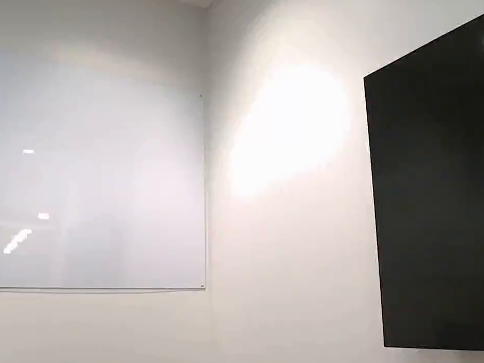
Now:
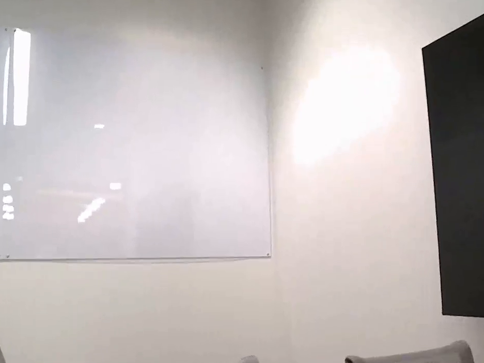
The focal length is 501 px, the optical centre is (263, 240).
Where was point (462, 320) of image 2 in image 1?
[404, 352]
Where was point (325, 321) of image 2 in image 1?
[263, 356]
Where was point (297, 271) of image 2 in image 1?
[234, 304]
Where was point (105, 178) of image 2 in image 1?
[32, 202]
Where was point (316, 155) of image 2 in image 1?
[255, 185]
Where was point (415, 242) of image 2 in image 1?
[355, 273]
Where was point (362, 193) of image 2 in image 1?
[301, 223]
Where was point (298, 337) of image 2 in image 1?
out of view
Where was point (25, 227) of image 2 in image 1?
out of view
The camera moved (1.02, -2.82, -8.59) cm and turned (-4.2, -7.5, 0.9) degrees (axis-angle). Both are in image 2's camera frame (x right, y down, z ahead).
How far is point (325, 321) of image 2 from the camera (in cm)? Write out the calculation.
Same point in image 1: (263, 356)
Lens distortion: small
Without the rotation = (263, 356) rotated by (4.2, 7.5, -0.9) degrees = (330, 318)
Parallax in x = 330 - 325 = 5 px, too small to triangulate
Depth ~ 258.1 cm
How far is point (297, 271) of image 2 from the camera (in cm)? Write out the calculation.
Same point in image 1: (234, 304)
Lens distortion: small
Without the rotation = (234, 304) rotated by (4.2, 7.5, -0.9) degrees = (300, 267)
Parallax in y = 267 - 271 = -4 px, too small to triangulate
Depth ~ 281.4 cm
